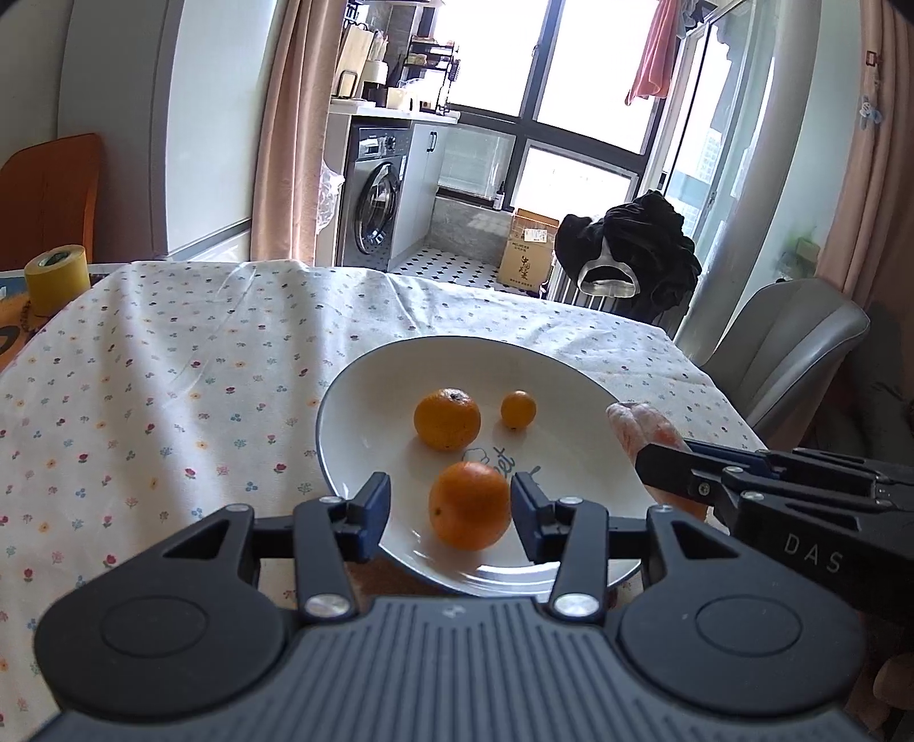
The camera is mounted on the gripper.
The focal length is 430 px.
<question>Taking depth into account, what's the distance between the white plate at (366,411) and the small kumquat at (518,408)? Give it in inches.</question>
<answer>4.0</answer>
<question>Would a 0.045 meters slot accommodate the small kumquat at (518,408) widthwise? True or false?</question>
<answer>true</answer>
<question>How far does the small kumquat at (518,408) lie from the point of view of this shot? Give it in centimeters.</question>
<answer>28.5</answer>
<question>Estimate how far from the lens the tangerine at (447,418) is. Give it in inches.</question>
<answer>9.7</answer>
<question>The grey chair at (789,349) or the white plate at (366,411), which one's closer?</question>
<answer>white plate</answer>
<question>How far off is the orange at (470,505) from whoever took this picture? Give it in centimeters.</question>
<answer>17.5</answer>
